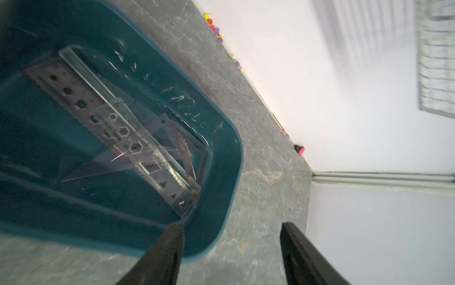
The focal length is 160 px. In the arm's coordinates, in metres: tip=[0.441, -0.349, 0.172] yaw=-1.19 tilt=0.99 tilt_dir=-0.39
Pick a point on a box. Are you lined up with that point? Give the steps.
Box: at (236, 153)
Where the gripper would land if lowered straight down: (228, 230)
Error right in the image ≈ 0.107 m
Error up in the image ≈ 0.056 m
Image right, in the arm's axes = (cos(yaw), sin(yaw)) = (cos(-1.19), sin(-1.19)) = (0.372, -0.928)
Image up, in the arm's axes = (-sin(yaw), cos(yaw)) = (0.928, 0.372)
Move = error right × image right + error up × image up = 0.107 × (0.372, -0.928) + 0.056 × (0.928, 0.372) = (0.092, -0.078) m
New position = tip + move = (0.441, -0.349) + (0.092, -0.078) = (0.533, -0.427) m
Length of the move = √(0.092² + (-0.078)²) = 0.121 m
Lined up (within 0.02 m)? 0.121 ≥ 0.02, so no
